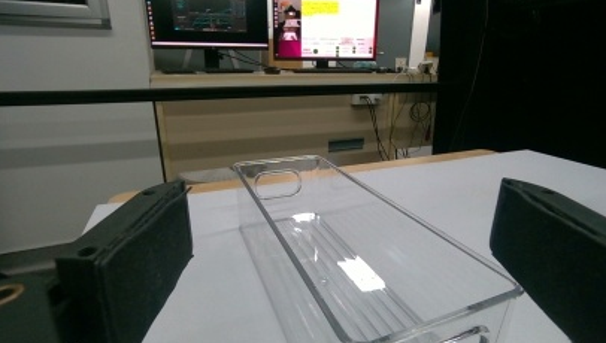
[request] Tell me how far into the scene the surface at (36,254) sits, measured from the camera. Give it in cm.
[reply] Around 130.8 cm
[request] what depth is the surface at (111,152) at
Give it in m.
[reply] Around 1.311 m
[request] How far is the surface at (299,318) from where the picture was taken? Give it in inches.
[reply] Around 7.1 in
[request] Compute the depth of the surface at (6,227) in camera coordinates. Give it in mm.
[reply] Around 1259 mm
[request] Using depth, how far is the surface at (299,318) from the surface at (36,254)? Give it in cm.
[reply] Around 157.9 cm
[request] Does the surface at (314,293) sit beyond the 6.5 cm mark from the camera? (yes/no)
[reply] Yes
